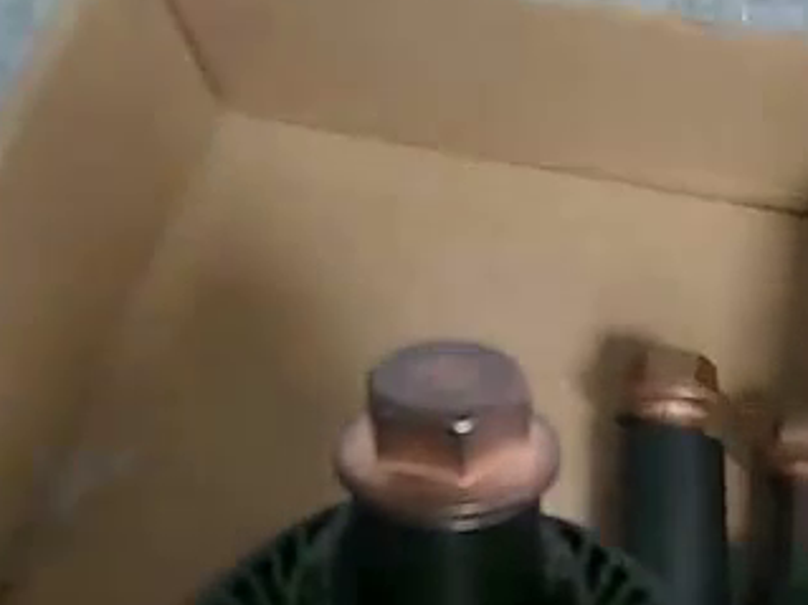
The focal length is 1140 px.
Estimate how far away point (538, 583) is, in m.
0.116
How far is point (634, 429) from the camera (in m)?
0.190
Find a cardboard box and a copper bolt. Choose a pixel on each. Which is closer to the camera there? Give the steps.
Cardboard box: at (267, 170), depth ≈ 23.4 cm
Copper bolt: at (672, 386), depth ≈ 19.1 cm
Compare the depths: 19.1 < 23.4
Closer: copper bolt
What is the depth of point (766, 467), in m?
0.193
